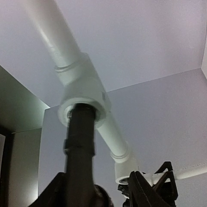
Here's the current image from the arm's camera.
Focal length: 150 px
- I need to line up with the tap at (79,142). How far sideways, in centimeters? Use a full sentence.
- The left/right displacement of the tap at (79,142) relative to the tool tip is 1.1 cm left.
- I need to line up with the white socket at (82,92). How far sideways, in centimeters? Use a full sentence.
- The left/right displacement of the white socket at (82,92) relative to the tool tip is 1.2 cm left.
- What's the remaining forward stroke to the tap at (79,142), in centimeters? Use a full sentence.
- Along the tool axis, the tap at (79,142) sits beyond the tool tip by 0.6 cm.
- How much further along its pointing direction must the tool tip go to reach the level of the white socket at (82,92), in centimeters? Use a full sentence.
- Only counting the approach direction, the white socket at (82,92) is forward of the fingertip plane by 4.3 cm.
